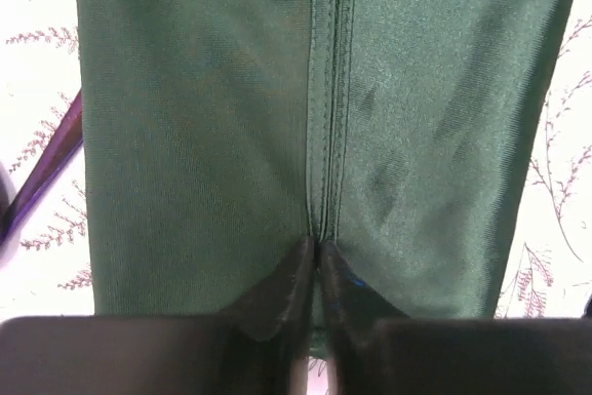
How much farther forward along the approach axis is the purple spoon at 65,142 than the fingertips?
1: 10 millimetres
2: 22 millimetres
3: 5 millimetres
2
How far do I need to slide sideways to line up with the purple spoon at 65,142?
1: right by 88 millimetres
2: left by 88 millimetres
2
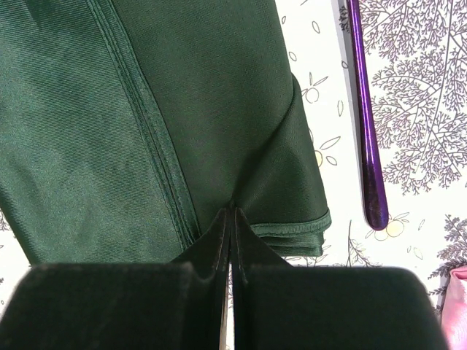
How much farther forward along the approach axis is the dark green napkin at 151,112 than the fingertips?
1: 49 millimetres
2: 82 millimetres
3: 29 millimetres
3
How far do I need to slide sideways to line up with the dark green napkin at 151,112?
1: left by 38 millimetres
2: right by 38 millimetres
1
